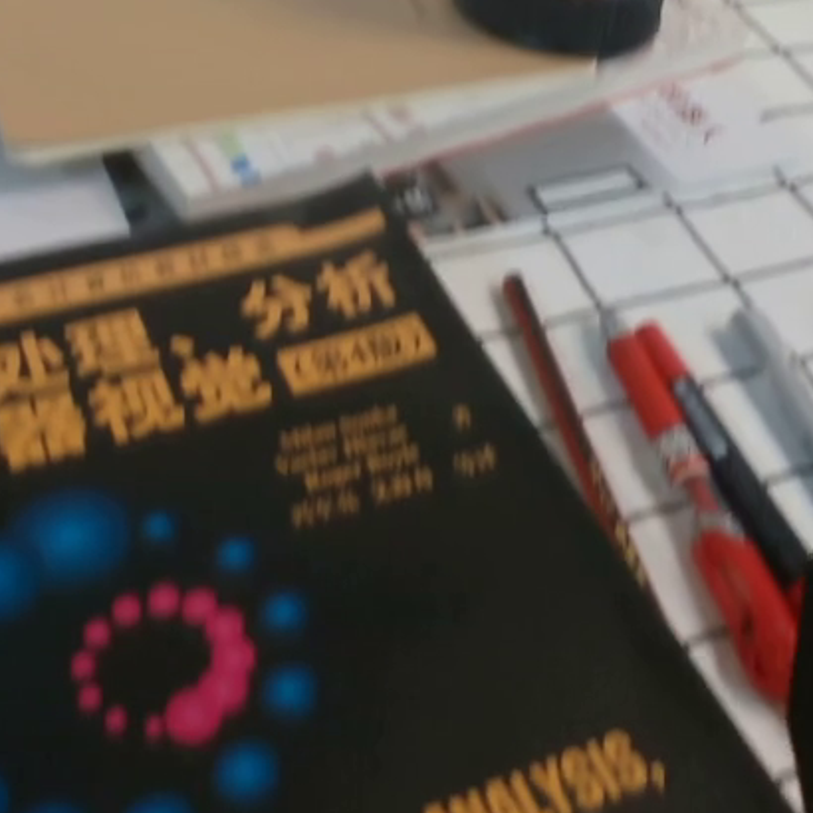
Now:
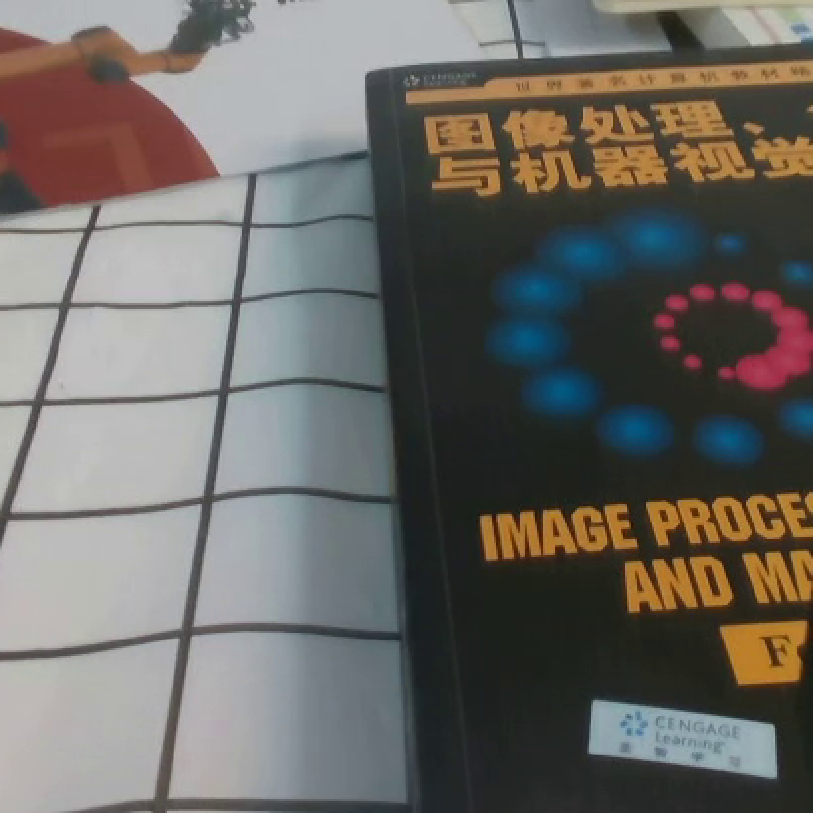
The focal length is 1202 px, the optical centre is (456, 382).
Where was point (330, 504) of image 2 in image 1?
out of view
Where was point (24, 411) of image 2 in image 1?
out of view
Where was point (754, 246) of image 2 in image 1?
[184, 525]
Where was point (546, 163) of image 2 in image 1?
out of view
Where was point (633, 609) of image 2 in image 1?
out of view
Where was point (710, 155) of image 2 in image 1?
[135, 395]
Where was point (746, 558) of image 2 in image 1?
out of view
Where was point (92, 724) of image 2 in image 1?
out of view
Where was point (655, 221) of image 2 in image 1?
[72, 508]
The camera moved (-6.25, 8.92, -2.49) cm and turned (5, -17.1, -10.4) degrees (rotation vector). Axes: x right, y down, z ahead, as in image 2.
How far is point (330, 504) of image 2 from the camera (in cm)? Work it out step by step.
Match in image 1: out of view, so can't triangulate
Depth ≈ 28.9 cm
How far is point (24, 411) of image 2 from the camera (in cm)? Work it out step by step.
Match in image 1: out of view, so can't triangulate
Depth ≈ 31.7 cm
